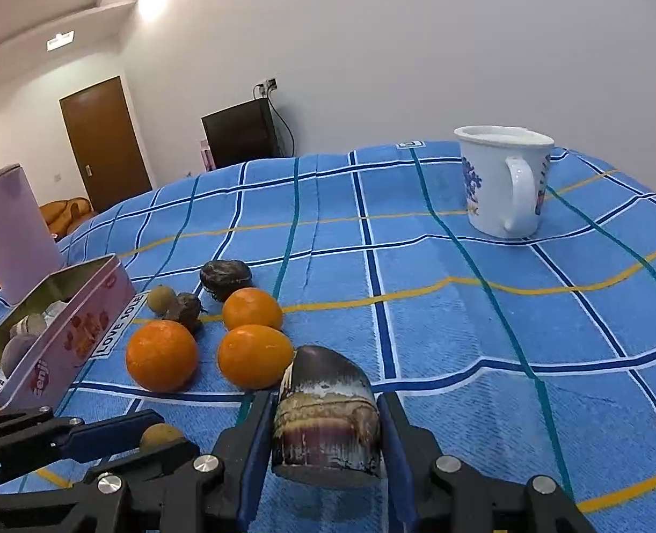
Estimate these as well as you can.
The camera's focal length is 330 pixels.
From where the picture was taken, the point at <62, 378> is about 0.188m away.
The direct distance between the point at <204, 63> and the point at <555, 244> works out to 2.615m.
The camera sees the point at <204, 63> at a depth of 2.033m.
